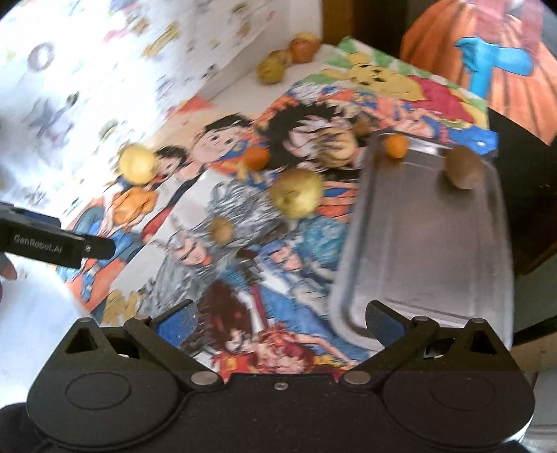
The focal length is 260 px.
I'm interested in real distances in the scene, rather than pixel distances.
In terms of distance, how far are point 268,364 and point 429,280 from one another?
181 mm

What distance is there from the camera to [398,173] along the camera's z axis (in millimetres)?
310

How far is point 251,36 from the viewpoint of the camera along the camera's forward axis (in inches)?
15.20

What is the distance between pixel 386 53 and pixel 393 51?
0.085 ft

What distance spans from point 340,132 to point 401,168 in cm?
9.9

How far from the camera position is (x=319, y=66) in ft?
1.577

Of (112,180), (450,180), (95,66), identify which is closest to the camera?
(95,66)

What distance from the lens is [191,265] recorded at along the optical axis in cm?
26.5

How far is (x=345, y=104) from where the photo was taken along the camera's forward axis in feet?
1.266

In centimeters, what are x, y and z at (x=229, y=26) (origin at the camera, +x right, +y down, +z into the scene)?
(-9.0, -37.0, 33.0)

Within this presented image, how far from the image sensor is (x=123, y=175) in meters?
0.311

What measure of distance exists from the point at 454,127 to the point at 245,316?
40.8 centimetres

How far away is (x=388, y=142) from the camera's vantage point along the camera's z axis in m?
0.315

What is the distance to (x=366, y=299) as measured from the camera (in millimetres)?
237

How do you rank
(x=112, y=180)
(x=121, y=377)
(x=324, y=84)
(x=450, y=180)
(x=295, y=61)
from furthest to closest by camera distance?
(x=295, y=61)
(x=324, y=84)
(x=112, y=180)
(x=450, y=180)
(x=121, y=377)

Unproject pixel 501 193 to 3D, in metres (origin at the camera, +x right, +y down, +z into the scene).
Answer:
(0.304, -0.066, 0.261)

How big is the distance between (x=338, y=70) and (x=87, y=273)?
58.8 cm

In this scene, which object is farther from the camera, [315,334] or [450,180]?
[450,180]

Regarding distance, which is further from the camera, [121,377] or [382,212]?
[382,212]

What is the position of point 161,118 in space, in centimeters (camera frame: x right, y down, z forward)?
(-18.8, -19.1, 34.2)

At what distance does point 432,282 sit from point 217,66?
0.460m

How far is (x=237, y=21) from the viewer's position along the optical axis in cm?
33.1

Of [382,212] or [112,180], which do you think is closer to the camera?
[382,212]
